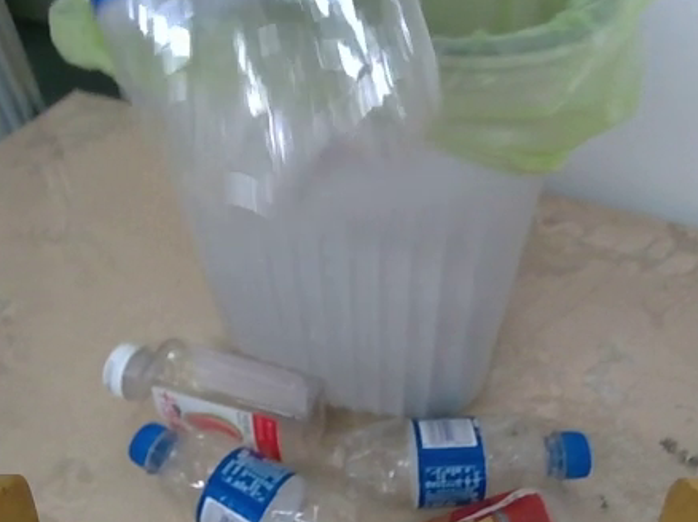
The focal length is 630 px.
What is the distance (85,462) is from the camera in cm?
44.3

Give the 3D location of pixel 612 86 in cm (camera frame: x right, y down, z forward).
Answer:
(10.0, -6.6, 23.9)

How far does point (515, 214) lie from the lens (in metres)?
0.307

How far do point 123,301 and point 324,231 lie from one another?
306 mm

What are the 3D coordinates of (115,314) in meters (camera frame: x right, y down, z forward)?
(-0.206, 0.047, 0.550)

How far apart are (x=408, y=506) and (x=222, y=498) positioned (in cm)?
11.5

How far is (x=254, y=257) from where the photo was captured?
36.2 centimetres

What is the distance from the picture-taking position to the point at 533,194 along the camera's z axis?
0.309 metres

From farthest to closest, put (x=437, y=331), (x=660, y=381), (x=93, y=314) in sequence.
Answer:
(x=93, y=314)
(x=660, y=381)
(x=437, y=331)

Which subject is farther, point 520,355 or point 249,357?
point 520,355

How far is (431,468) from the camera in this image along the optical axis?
37.6cm

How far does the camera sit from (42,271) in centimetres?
59.5

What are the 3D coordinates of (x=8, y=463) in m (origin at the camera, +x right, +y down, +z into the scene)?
(-0.246, 0.147, 0.443)

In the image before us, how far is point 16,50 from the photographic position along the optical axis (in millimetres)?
799

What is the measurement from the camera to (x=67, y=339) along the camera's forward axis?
0.530m

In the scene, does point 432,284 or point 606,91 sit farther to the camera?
point 432,284

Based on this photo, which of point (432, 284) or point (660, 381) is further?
point (660, 381)

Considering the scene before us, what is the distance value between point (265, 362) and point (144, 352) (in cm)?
9.2

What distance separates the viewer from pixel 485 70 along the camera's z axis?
23.0 centimetres

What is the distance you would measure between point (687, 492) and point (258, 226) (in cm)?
27.7

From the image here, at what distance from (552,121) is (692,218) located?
46.3cm

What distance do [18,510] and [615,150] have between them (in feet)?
2.063

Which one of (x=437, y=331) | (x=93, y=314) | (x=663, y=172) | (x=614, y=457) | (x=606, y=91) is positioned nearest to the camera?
(x=606, y=91)
